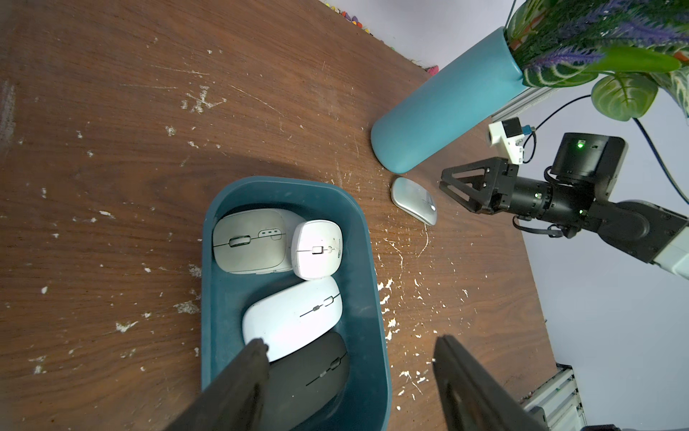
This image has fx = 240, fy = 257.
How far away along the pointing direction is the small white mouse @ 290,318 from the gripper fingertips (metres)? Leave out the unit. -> 0.105
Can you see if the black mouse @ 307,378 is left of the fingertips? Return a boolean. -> True
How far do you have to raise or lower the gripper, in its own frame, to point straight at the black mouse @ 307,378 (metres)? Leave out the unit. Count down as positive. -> 0.152
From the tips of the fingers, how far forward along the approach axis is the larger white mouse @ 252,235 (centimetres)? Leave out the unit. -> 13.6
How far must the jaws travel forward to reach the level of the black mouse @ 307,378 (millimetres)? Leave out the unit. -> 80
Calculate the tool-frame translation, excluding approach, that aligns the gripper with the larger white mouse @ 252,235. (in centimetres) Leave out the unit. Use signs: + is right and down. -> [-9.1, 3.5]
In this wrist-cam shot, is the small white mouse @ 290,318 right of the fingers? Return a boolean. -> False
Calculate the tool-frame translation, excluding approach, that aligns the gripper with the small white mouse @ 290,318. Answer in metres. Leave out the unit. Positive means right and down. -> [-0.055, 0.105]
